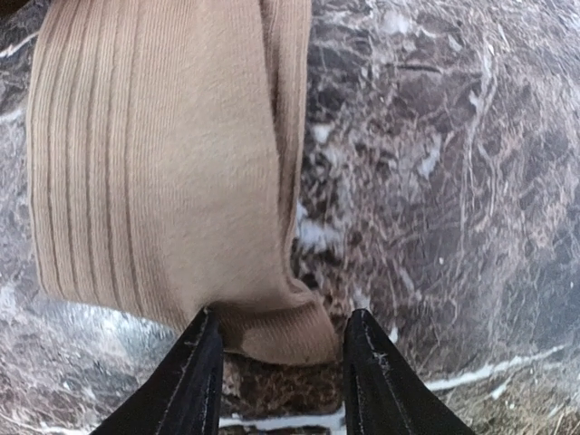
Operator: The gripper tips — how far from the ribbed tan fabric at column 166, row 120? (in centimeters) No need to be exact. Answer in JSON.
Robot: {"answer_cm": 7}
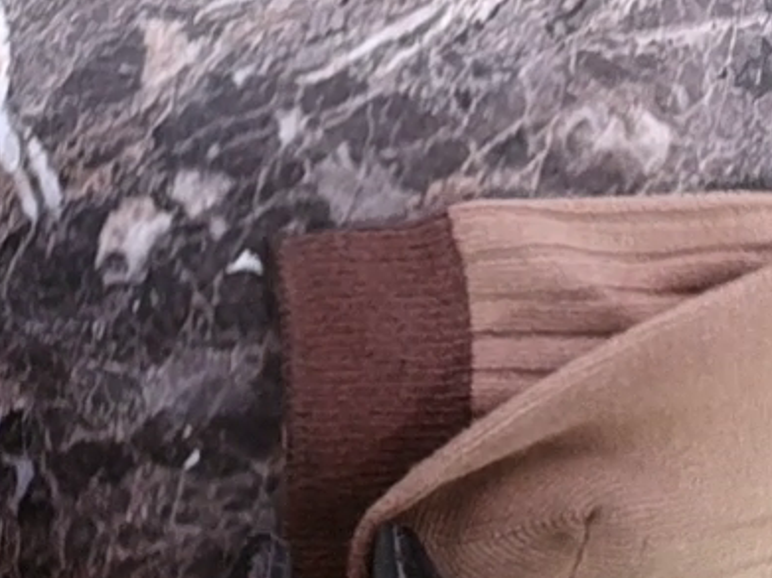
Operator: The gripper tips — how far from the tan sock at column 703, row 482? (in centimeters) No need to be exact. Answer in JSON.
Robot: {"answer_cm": 6}
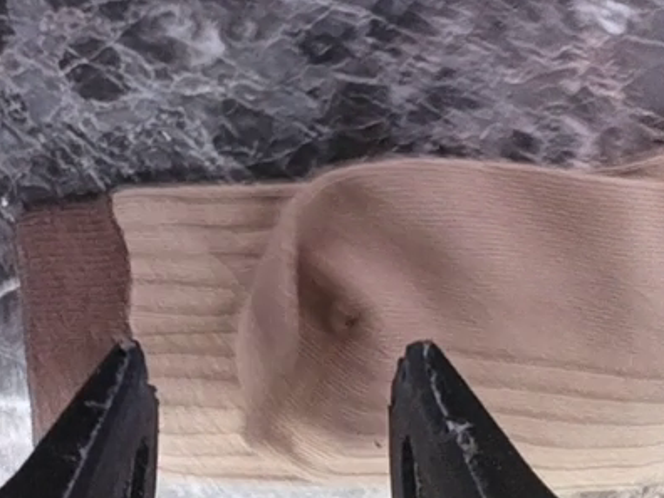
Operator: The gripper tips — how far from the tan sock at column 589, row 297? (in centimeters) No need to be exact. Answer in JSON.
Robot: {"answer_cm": 7}
